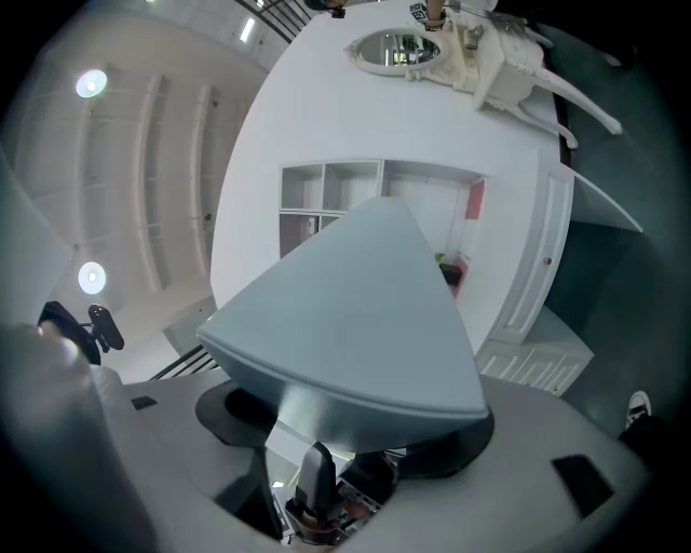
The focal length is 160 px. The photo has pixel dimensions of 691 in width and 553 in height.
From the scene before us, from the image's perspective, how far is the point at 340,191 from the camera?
1073mm

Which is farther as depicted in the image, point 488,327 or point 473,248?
point 473,248

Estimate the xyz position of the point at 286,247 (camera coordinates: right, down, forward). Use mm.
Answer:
(-433, -225, 1195)

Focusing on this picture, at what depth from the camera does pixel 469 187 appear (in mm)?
766

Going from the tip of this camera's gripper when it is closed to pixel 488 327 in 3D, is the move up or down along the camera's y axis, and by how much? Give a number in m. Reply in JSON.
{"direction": "down", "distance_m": 0.128}

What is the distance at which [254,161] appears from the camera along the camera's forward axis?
4.156 feet

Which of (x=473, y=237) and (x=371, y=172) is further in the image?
(x=371, y=172)

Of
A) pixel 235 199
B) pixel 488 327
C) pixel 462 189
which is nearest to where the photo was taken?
pixel 488 327

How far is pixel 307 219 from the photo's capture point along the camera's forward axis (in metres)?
1.24

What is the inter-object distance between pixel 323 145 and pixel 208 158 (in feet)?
16.13

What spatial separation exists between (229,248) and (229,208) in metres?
0.50

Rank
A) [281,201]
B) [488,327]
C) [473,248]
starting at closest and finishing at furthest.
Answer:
[488,327], [473,248], [281,201]

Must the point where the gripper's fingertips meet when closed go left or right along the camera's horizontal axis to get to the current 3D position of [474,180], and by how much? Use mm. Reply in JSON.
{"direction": "right", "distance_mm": 731}

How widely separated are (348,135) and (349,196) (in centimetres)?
43.9

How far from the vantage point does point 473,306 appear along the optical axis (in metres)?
0.61

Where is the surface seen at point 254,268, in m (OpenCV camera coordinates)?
(-1.011, -0.102, 1.717)

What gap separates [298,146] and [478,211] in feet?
4.35

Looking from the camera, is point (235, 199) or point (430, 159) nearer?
point (430, 159)

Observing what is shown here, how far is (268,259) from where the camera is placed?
1.58 meters

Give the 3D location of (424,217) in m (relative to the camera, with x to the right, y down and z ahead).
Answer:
(0.520, -0.383, 0.951)

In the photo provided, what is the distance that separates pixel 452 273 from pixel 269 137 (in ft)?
5.93

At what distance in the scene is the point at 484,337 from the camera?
470 millimetres

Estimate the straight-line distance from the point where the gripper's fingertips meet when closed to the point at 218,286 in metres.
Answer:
2.94

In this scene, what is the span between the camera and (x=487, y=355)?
48.7 centimetres

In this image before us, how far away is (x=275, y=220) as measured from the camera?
4.537 ft

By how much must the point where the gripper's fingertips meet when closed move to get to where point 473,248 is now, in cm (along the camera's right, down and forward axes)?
(66.5, -19.8, 59.0)

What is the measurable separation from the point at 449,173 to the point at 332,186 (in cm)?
68.8
